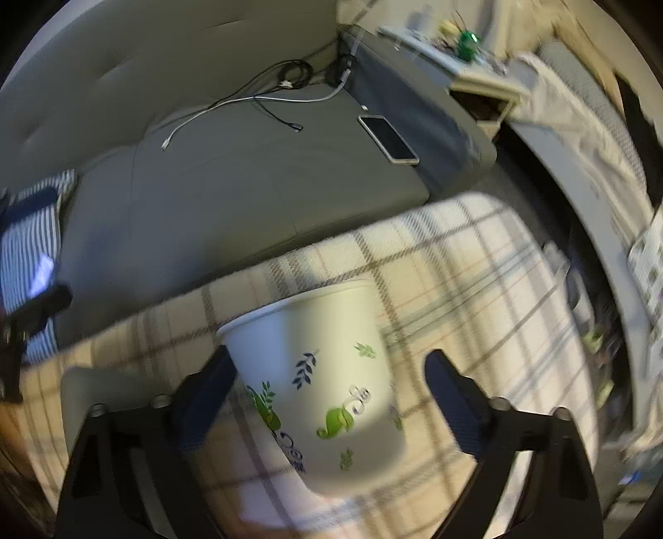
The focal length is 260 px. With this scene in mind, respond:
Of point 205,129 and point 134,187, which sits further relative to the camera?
point 205,129

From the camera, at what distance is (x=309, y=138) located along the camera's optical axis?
1.535ft

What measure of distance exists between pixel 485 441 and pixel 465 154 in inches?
17.93

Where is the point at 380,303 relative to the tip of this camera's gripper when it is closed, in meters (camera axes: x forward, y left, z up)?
(0.024, -0.029, 0.022)

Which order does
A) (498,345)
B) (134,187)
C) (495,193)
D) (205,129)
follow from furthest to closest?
1. (495,193)
2. (205,129)
3. (134,187)
4. (498,345)

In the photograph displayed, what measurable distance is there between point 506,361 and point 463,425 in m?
0.115

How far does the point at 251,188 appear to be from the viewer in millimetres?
413

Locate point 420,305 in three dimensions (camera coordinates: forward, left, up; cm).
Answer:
(15.5, -5.7, -1.7)

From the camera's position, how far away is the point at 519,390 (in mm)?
139

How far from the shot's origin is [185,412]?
0.206 feet

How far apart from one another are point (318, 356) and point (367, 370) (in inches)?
0.73

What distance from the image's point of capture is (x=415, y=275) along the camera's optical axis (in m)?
0.162

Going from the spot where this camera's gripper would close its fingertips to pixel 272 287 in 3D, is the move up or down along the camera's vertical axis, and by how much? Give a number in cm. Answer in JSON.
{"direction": "up", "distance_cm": 3.1}

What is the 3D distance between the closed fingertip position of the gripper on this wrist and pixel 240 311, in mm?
58

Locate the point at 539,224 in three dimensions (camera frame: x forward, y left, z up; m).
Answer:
(0.875, -0.969, 0.252)

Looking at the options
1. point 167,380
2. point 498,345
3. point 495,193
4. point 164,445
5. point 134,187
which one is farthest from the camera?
point 495,193

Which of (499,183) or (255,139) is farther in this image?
(499,183)

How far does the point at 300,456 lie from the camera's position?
0.075m

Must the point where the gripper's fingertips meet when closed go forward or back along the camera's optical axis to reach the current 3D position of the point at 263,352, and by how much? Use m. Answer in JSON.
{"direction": "back", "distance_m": 0.049}

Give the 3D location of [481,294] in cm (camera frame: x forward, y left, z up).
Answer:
(16.2, -10.9, -1.2)

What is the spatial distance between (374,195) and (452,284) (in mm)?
309

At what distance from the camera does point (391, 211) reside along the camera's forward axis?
0.446m

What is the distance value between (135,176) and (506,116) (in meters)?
1.298

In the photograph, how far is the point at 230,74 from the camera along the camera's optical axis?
0.437 meters

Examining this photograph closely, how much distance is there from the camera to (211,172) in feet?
1.370

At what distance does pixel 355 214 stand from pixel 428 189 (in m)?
0.185

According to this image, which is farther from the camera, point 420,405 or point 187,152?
point 187,152
